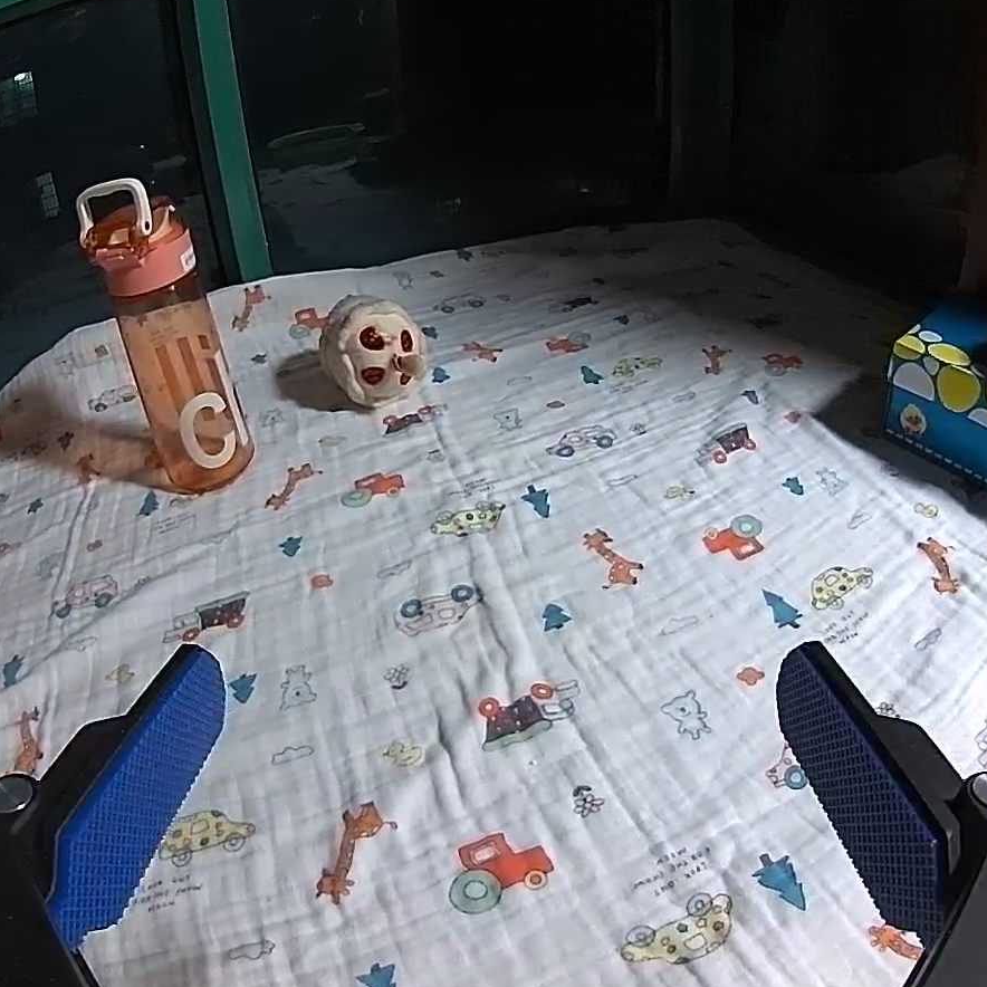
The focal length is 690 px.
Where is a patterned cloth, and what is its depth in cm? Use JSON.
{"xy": [499, 863], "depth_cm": 25.7}
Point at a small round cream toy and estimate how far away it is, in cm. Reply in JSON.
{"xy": [370, 345], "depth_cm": 52.6}
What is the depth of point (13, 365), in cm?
58.7
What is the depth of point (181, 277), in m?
0.408
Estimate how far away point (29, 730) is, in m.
0.310
